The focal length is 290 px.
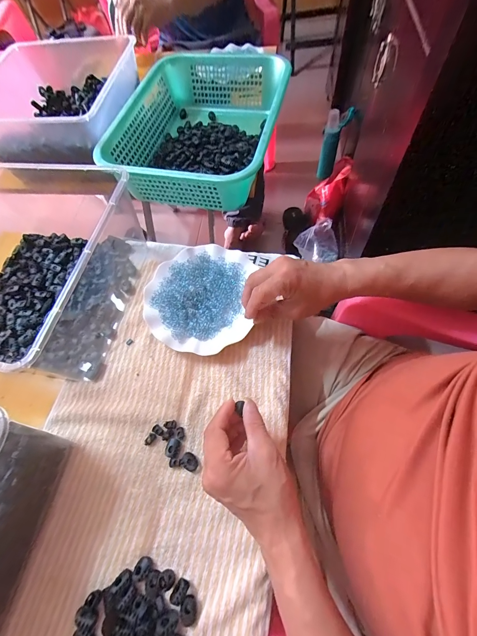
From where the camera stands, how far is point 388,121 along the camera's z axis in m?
1.039

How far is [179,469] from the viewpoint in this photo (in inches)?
13.89

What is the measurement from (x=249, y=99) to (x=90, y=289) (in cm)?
56.7

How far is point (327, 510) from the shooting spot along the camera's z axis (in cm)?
34.9

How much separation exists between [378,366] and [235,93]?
2.196 ft

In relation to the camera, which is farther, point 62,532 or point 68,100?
point 68,100

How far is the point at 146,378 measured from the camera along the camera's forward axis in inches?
16.17

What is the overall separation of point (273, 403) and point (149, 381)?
6.90 inches

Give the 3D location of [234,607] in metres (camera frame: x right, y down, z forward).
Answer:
(-0.004, 0.291, 0.289)

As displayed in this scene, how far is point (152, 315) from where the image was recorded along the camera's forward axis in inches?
16.88

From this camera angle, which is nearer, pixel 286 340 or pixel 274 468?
pixel 274 468

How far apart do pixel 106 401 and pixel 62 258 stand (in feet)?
0.910

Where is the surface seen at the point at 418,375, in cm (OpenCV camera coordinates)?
(19.3, 6.1, 30.7)

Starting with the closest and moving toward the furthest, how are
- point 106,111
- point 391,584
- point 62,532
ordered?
point 391,584 → point 62,532 → point 106,111

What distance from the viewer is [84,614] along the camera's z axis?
29.6 centimetres

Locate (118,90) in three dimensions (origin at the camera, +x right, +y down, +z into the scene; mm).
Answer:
(-241, -459, 579)

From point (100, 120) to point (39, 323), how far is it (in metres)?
0.393

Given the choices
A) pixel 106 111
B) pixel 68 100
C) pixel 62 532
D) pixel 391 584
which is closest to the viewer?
pixel 391 584

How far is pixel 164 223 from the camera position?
3.846 ft

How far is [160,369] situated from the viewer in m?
0.415

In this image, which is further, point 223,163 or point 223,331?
point 223,163

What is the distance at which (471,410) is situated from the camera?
22.8 cm

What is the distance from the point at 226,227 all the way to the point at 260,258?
2.278 ft
